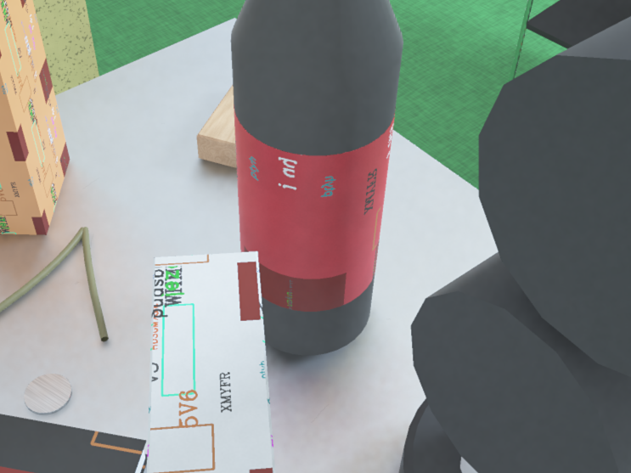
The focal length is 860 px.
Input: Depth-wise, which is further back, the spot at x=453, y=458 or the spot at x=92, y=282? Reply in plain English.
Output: Between the spot at x=453, y=458 and the spot at x=92, y=282, the object deeper in the scene is the spot at x=92, y=282.
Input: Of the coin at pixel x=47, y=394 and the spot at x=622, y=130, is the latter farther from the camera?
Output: nope
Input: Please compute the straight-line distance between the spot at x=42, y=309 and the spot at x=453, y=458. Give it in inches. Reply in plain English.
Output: Measured in 3D, the distance from the spot at x=42, y=309 to the spot at x=453, y=458 is 10.0 in.
